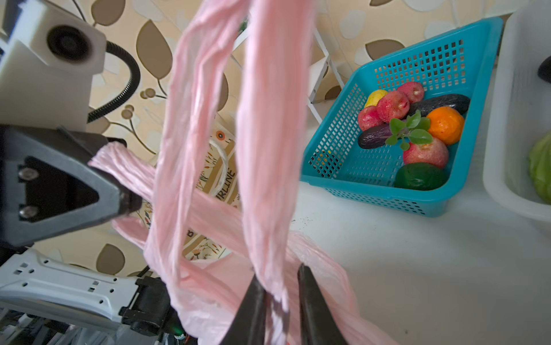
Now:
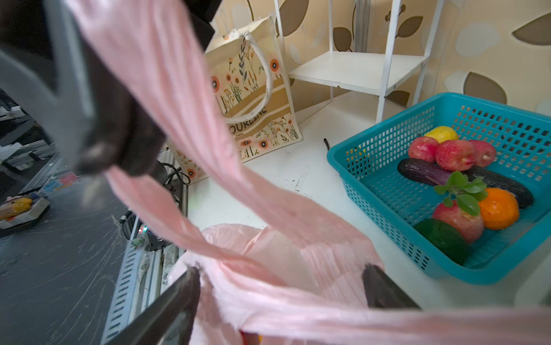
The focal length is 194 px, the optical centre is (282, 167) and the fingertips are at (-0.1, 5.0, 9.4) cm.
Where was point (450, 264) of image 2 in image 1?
[432, 193]
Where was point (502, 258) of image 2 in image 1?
[457, 158]
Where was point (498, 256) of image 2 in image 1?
[455, 159]
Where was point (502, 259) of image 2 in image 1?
[457, 158]
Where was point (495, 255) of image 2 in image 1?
[453, 162]
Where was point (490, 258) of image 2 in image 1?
[452, 166]
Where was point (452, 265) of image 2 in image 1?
[434, 193]
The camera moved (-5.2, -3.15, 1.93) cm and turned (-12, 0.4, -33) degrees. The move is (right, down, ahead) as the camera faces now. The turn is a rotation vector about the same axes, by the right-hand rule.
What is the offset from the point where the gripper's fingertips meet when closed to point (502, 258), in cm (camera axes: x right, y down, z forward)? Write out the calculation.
In image 1: (457, 158)
Lens distortion: small
With the camera's turn undone = (457, 158) rotated by (12, -0.4, 33) degrees = (439, 214)
Shift in x = 439 - 502 = -63 px
Pixels from centre = 439 - 282 = 157 px
Depth = (focal length * move right - pixels from centre * move ahead) / shift = (194 * (-5.2) - 157 * 1.93) / (-63) = (-1008.8 - 303.01) / (-63) = -1311.81 / (-63) = 20.8 cm
Right of the camera: about 23.7 cm
Down from the camera: about 9.2 cm
Offset = (right, down, depth) - fingertips = (23.7, 9.2, 20.8) - (-0.1, 5.0, 9.4) = (23.8, 4.2, 11.4) cm
Between the fingers? no
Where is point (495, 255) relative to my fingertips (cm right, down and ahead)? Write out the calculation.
In image 1: (453, 162)
Lens distortion: small
With the camera's turn undone = (453, 162) rotated by (12, -0.4, 33) degrees = (434, 215)
Shift in x = 434 - 495 = -61 px
Pixels from centre = 434 - 282 = 152 px
Depth = (focal length * move right - pixels from centre * move ahead) / shift = (194 * (-5.2) - 152 * 1.93) / (-61) = (-1008.8 - 293.36) / (-61) = -1302.16 / (-61) = 21.3 cm
Right of the camera: about 23.5 cm
Down from the camera: about 9.1 cm
Offset = (right, down, depth) - fingertips = (23.5, 9.1, 21.3) - (-0.1, 5.0, 9.4) = (23.6, 4.1, 11.9) cm
Between the fingers? no
